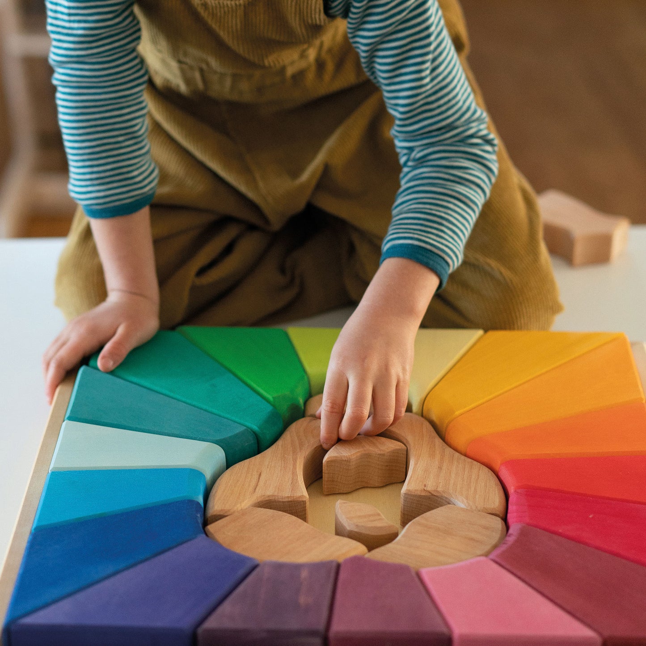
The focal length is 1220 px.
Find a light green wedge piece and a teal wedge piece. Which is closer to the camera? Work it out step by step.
Light green wedge piece: pixel (132, 451), depth ≈ 69.4 cm
Teal wedge piece: pixel (198, 384), depth ≈ 76.4 cm
Depths: 69.4 < 76.4
Closer to the camera: light green wedge piece
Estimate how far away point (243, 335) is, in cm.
82.1
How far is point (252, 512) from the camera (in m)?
0.667
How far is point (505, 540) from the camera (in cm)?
64.4
